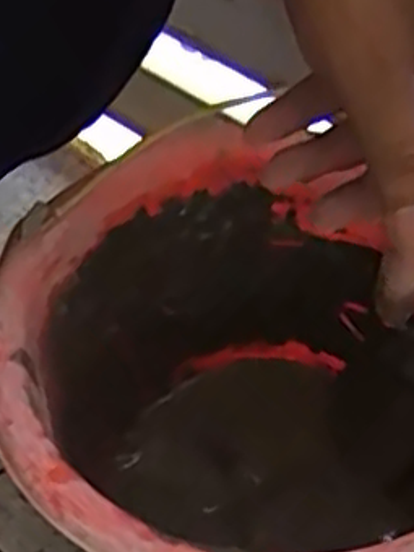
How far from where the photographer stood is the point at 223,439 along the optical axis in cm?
61.2

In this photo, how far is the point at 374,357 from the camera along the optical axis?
0.59 meters

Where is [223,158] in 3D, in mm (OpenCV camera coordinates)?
(10, -66, 554)

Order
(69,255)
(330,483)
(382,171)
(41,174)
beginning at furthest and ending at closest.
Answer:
(41,174)
(330,483)
(69,255)
(382,171)

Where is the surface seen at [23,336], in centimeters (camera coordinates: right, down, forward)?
(-8.8, 3.0, 45.2)

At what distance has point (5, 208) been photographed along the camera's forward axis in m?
0.80

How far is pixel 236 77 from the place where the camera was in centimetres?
71.3

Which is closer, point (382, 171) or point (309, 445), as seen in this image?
point (382, 171)

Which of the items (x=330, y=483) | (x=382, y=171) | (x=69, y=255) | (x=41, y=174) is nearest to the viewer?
(x=382, y=171)

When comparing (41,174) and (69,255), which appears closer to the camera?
(69,255)

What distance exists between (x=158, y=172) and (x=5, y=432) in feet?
0.64

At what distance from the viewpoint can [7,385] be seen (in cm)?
42.5

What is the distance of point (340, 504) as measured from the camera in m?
0.56

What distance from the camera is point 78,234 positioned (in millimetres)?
518

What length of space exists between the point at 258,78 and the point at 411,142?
1.261ft

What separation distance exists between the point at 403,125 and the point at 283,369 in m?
0.34

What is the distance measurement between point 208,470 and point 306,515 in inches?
2.91

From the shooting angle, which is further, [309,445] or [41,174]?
[41,174]

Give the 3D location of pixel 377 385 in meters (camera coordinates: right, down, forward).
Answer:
(0.109, 0.070, 0.585)

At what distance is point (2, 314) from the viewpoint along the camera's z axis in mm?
455

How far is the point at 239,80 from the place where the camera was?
713 millimetres

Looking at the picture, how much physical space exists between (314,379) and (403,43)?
1.141ft
